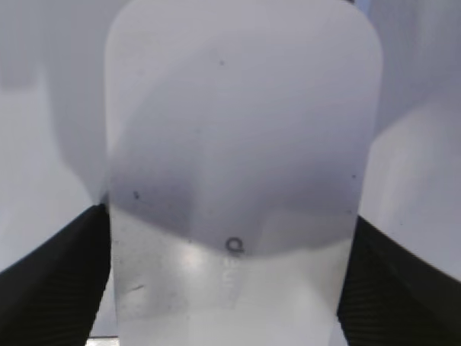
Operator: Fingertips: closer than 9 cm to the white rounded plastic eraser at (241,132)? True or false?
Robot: true
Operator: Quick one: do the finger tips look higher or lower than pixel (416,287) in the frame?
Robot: higher
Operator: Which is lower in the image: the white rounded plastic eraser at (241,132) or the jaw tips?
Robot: the jaw tips
